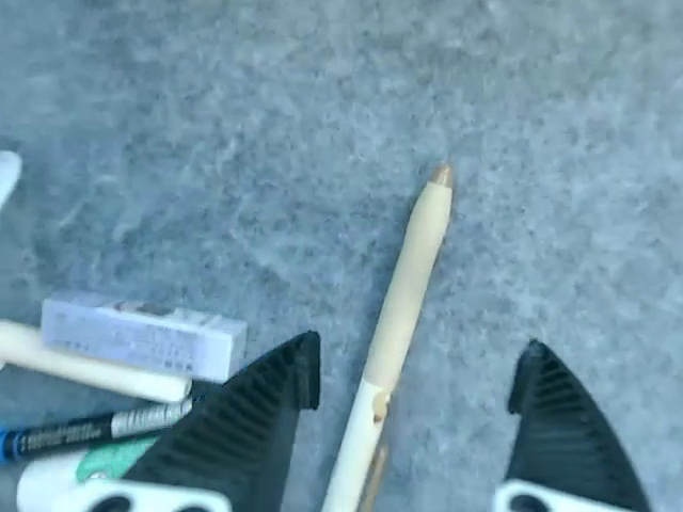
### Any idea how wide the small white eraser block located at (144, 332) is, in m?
around 0.020 metres

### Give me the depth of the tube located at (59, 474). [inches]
around 6.2 inches

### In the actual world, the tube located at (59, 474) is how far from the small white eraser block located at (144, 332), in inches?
around 2.3 inches

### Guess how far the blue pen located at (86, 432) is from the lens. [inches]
around 6.3 inches

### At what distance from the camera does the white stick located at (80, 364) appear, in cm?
around 15.4 centimetres

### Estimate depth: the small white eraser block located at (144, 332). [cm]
around 15.0 centimetres

